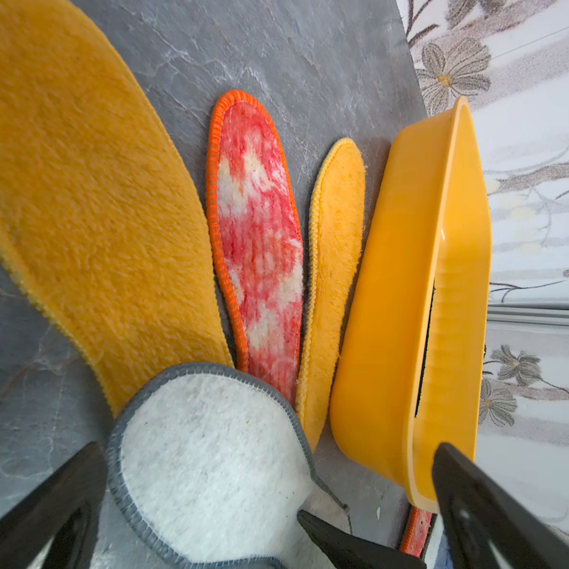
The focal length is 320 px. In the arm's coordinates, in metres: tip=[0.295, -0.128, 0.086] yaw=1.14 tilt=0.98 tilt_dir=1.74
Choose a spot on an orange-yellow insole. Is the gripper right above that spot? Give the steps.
Orange-yellow insole: at (79, 184)
Spot straight below the gripper: (167, 413)
Gap right in the picture ~ -0.031 m
Gap up in the picture ~ 0.084 m
Picture right, in the arm's axes = (cos(yaw), sin(yaw)) = (cos(1.14), sin(1.14)) = (0.418, 0.909)
Picture up, in the arm's axes = (-sin(yaw), cos(yaw)) = (-0.909, 0.418)
Move = gap right * picture right + gap up * picture up = -0.031 * (0.418, 0.909) + 0.084 * (-0.909, 0.418) = (-0.089, 0.007) m
Target = tip + move = (0.295, -0.128) + (-0.089, 0.007) = (0.206, -0.121) m
Distance to move = sqrt((-0.089)**2 + 0.007**2) = 0.089 m
Lined up (within 0.02 m)? 0.089 >= 0.02, so no
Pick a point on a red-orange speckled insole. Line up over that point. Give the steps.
Red-orange speckled insole: at (256, 210)
Spot straight below the gripper: (167, 413)
Gap right in the picture ~ 0.060 m
Gap up in the picture ~ 0.089 m
Picture right, in the arm's axes = (cos(yaw), sin(yaw)) = (cos(1.14), sin(1.14)) = (0.418, 0.909)
Picture up, in the arm's axes = (-sin(yaw), cos(yaw)) = (-0.909, 0.418)
Move = gap right * picture right + gap up * picture up = 0.060 * (0.418, 0.909) + 0.089 * (-0.909, 0.418) = (-0.056, 0.092) m
Target = tip + move = (0.295, -0.128) + (-0.056, 0.092) = (0.239, -0.036) m
Distance to move = sqrt((-0.056)**2 + 0.092**2) = 0.108 m
Lined up to begin with (within 0.02 m)? 0.108 >= 0.02, so no
